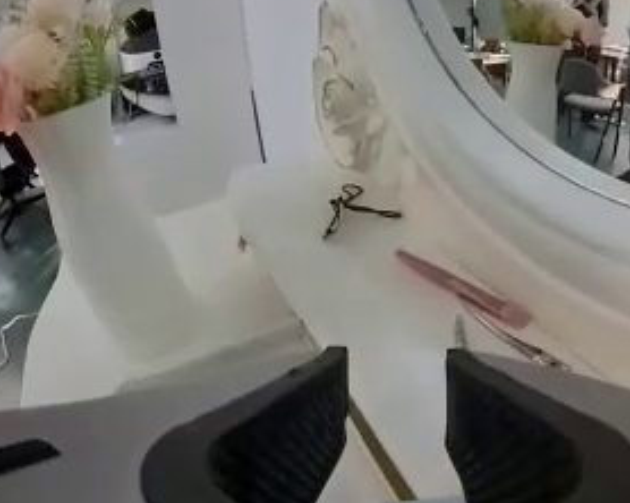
1. What is the direct line distance between the thin brown stick at (379,454) and the surface at (227,322), in cm? Digits only.
22.5
2. What margin of depth does the surface at (440,143) have over the thin brown stick at (379,454), in cm? Digits only.
2.6
3. Please report the distance between the lens and the surface at (139,114). In cm, please. Digits only.
112.6
4. i need the depth for the surface at (474,164)
In cm, please. Digits only.
17.9
